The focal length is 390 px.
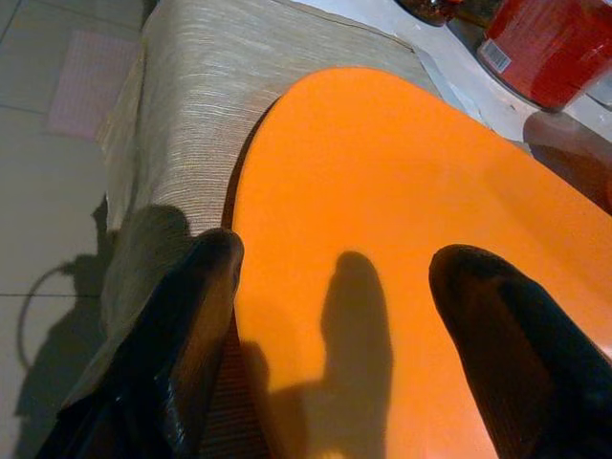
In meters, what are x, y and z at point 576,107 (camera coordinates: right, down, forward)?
(0.272, -0.124, 0.391)

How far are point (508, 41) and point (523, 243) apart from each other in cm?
21.6

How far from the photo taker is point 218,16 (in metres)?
0.206

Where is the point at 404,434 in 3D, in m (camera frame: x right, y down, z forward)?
(0.026, 0.056, 0.104)

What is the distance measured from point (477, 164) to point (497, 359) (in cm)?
15.8

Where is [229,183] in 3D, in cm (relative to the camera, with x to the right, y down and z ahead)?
(-2.9, -1.7, 14.0)

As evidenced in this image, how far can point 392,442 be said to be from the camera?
102mm

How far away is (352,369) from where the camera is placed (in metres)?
0.109

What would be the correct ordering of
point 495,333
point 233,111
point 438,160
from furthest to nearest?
point 438,160 > point 233,111 > point 495,333

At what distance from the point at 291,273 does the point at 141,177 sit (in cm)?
9.5

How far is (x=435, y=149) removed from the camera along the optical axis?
0.200m

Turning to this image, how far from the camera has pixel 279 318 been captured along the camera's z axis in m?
0.106

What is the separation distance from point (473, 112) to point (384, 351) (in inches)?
8.76

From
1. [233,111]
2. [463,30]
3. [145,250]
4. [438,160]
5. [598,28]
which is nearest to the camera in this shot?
[145,250]

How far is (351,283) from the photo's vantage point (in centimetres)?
12.7

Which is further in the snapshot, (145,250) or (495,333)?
(145,250)

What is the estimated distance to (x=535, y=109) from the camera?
0.339m

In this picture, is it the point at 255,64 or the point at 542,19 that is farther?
the point at 542,19

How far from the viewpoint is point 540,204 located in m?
0.211

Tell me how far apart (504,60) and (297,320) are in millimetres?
328

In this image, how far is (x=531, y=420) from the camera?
0.065m

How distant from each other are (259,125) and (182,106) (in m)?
0.033

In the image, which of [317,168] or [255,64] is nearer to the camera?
[317,168]
